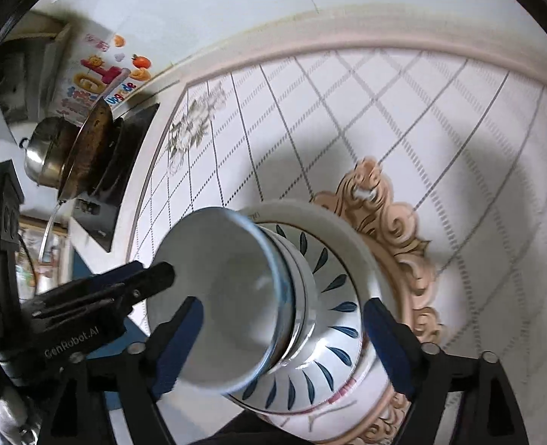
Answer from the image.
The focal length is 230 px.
**point [401, 98] or point [472, 234] nearer to camera
Options: point [401, 98] | point [472, 234]**
point [472, 234]

**point [472, 259] or point [436, 132] nearer to camera
Options: point [472, 259] | point [436, 132]**
point [472, 259]

**What's the camera's distance to point [311, 418]?
Options: 6.5 inches | 13.1 inches | 3.2 inches | 1.6 inches**
6.5 inches

**Depth reading at point [466, 207]?
Options: 9.1 inches | 13.2 inches | 19.4 inches | 6.2 inches**
6.2 inches

**What's the camera's distance to point [380, 386]?
Options: 12.5 inches | 5.8 inches | 2.7 inches**
5.8 inches

**What is the true 3D distance from point [466, 207] to point [401, 98]?
Options: 5.5 inches | 11.5 inches | 24.1 inches**
5.5 inches

